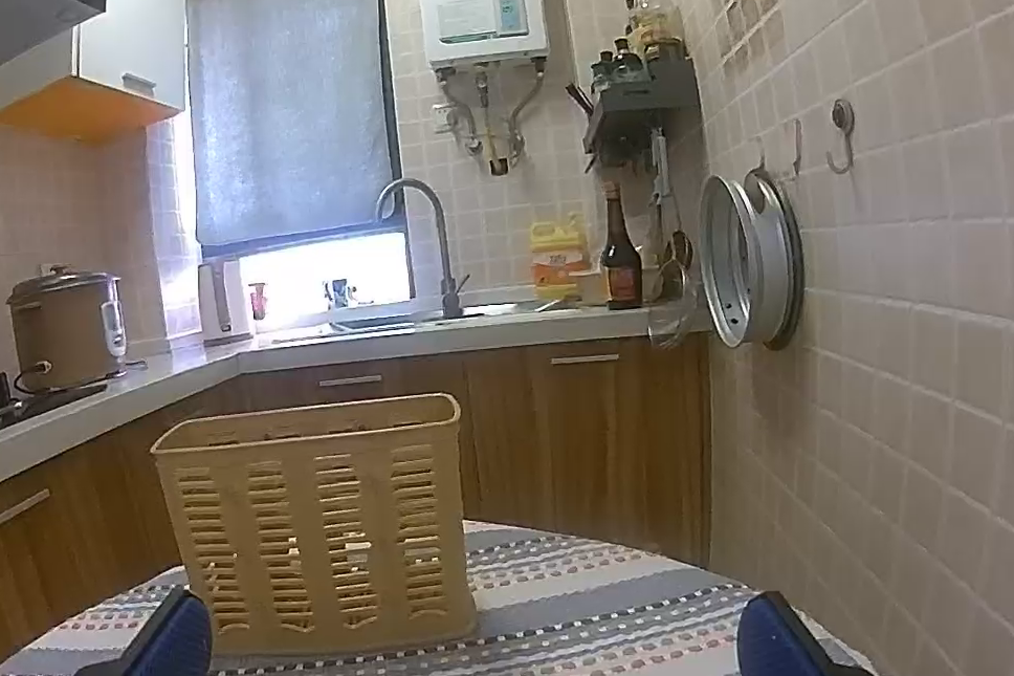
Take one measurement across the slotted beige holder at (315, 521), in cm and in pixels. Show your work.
Physical size ≈ 16.2 cm
Edges: (303, 406), (328, 651)
Size in pixels = √((328 − 303)² + (651 − 406)²) = 246 px
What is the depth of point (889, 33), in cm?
41.8
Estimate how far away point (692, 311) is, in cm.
120.2
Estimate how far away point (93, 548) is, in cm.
85.7
